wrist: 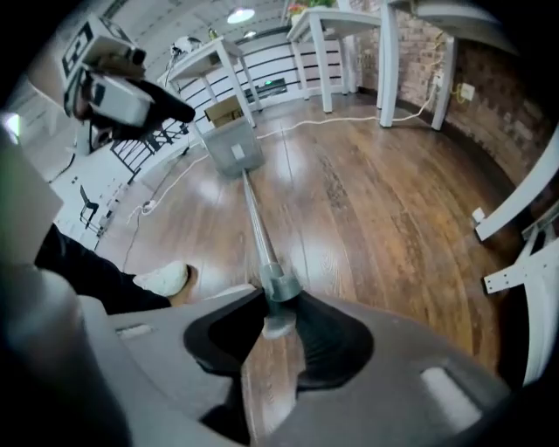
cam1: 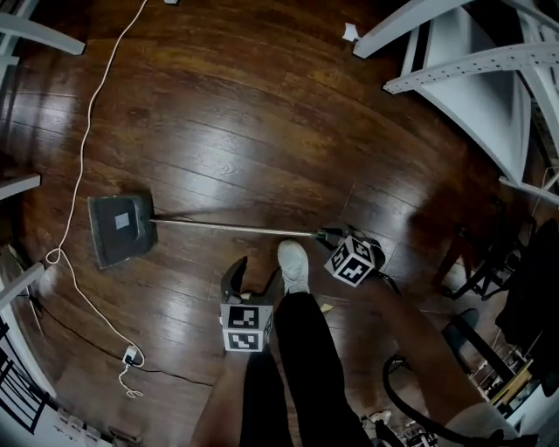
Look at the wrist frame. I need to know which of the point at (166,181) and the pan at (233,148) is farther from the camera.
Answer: point at (166,181)
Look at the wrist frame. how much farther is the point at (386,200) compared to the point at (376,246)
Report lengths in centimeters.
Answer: 5.0
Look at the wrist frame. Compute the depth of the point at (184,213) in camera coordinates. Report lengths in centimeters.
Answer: 57.4
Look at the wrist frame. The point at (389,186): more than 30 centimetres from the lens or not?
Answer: Yes
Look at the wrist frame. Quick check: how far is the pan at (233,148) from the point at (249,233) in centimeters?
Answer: 40.0
